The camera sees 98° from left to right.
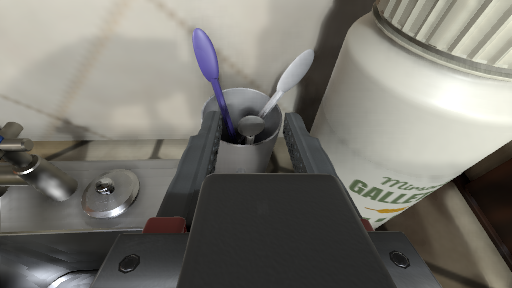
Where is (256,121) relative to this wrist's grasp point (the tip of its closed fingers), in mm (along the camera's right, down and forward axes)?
(3, 2, -25)

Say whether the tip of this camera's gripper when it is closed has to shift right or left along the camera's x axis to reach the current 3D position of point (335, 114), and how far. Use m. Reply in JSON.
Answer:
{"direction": "right", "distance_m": 0.057}

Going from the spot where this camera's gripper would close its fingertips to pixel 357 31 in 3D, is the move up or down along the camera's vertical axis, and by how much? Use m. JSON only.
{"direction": "up", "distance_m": 0.050}

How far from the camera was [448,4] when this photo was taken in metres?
0.087

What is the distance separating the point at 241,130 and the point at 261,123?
20 mm

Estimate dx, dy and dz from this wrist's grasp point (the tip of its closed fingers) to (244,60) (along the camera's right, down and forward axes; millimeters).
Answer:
(-10, -76, 81)

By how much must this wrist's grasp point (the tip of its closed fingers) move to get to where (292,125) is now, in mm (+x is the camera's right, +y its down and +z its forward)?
(26, 4, -22)

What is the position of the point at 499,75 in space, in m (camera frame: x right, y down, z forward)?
(0.100, -0.028, 0.092)

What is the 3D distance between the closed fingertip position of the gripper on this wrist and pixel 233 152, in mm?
48

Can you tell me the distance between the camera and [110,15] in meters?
0.205

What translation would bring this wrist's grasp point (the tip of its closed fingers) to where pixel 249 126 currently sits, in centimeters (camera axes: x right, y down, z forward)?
(-0.2, 0.5, -1.7)

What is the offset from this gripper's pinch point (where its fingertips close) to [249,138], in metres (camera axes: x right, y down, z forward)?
(-0.003, 0.012, 0.014)

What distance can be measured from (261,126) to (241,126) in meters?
0.014

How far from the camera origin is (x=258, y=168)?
243 mm

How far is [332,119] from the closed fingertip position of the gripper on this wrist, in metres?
0.057

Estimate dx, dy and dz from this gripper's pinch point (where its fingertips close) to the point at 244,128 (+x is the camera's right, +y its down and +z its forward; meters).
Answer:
(-0.006, 0.006, -0.012)

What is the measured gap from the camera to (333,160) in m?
0.172

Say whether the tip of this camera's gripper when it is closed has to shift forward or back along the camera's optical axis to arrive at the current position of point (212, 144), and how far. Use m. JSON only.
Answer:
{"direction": "back", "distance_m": 0.046}

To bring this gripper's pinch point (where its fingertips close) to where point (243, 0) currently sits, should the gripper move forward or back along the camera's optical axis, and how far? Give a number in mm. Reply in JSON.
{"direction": "forward", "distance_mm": 33}

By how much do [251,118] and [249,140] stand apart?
2.06 inches
